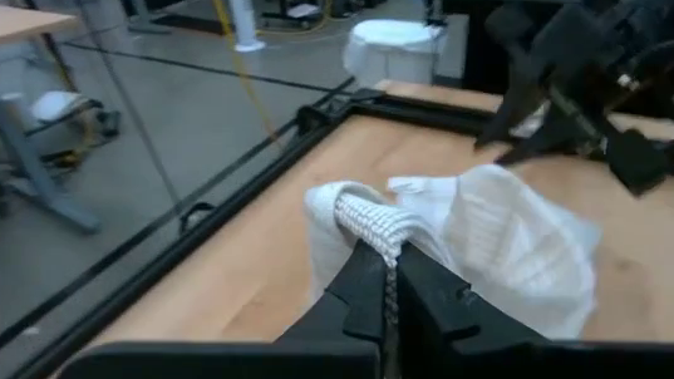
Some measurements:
Q: Depth estimate for point x=144, y=117, please.
1: 0.51 m 2: 0.92 m 3: 1.67 m 4: 3.02 m
A: 4: 3.02 m
Q: How much distance separates the camera from point x=83, y=235?
1: 1.96 m 2: 6.69 m 3: 4.44 m 4: 2.95 m
A: 1: 1.96 m
Q: Tell me whether point x=119, y=200 is closer to the camera than point x=242, y=188.
1: Yes 2: No
A: 2: No
